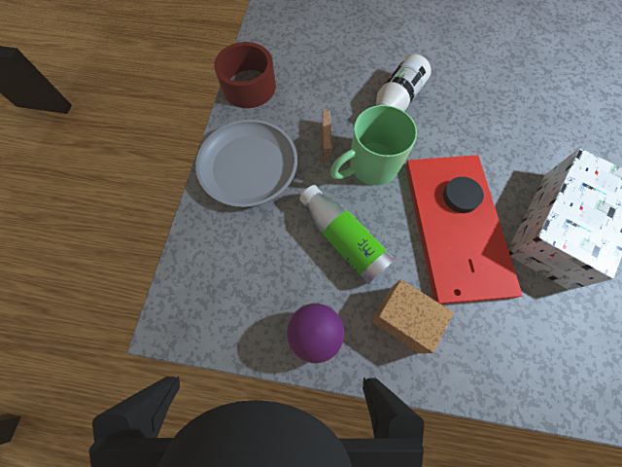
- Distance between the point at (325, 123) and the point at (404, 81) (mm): 137
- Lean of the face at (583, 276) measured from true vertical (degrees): 0
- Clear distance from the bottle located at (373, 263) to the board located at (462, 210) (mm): 48
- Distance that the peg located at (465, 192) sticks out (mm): 13
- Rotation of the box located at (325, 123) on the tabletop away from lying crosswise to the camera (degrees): 89
